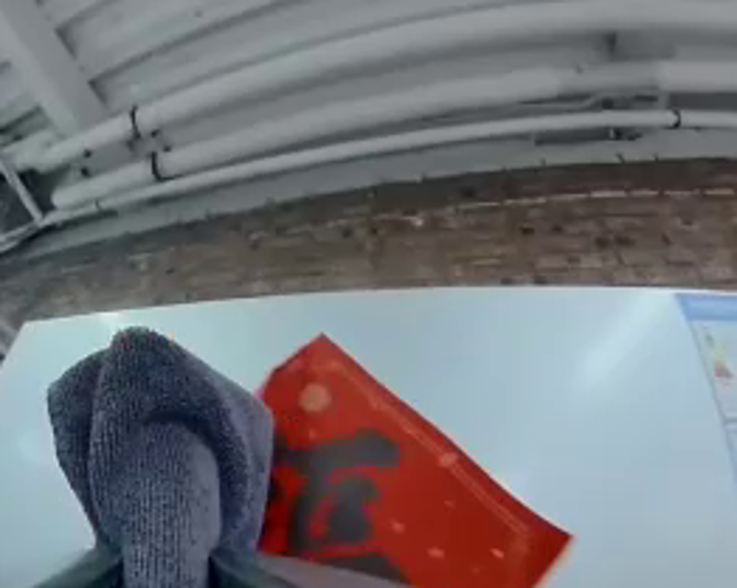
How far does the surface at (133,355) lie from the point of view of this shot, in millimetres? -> About 93 millimetres.
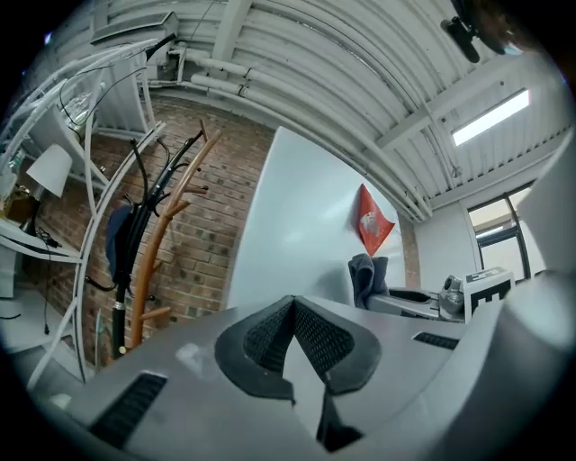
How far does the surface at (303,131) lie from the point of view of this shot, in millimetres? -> About 1091 millimetres.
